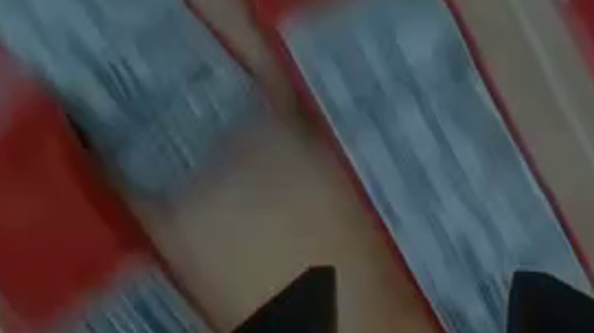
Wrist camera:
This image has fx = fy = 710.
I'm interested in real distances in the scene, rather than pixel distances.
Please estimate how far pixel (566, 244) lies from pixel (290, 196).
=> roughly 7.0 cm
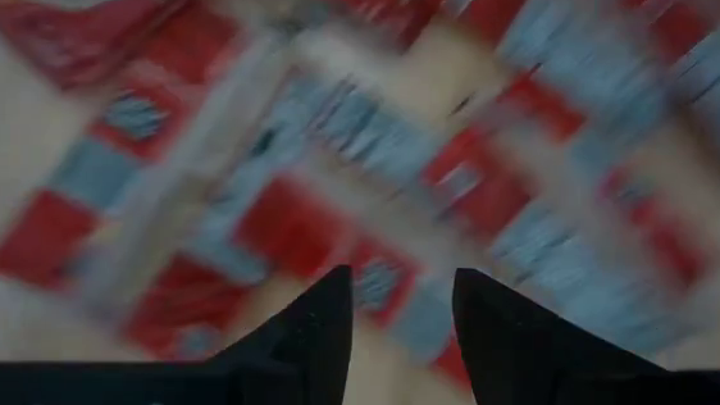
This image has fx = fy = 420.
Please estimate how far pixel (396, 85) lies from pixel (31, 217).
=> roughly 18.3 cm
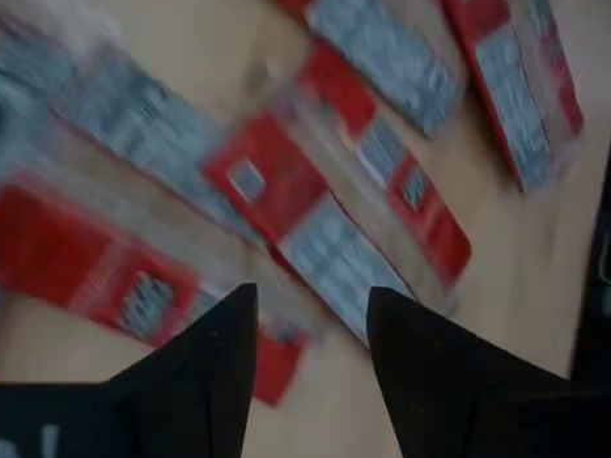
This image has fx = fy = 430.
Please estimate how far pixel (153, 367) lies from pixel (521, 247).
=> roughly 32.0 cm
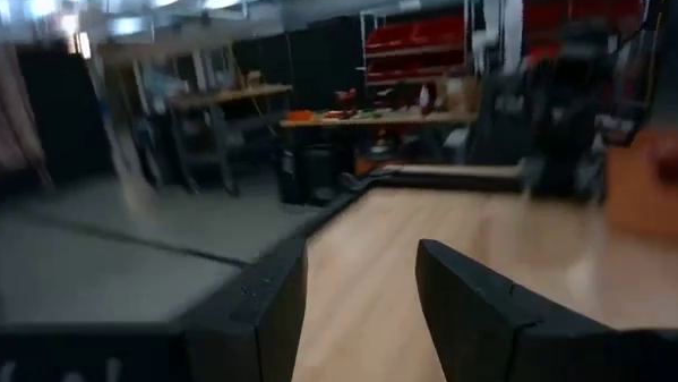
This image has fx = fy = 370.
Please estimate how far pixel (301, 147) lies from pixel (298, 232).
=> roughly 281.6 cm
